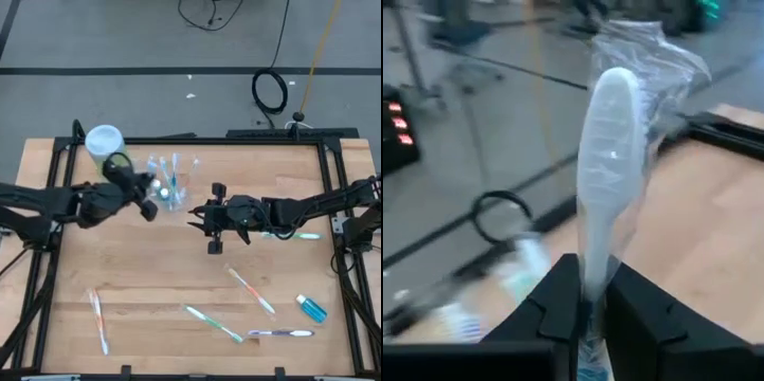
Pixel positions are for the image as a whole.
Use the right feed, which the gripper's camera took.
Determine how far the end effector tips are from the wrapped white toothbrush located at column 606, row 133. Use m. Roughly 0.044 m.
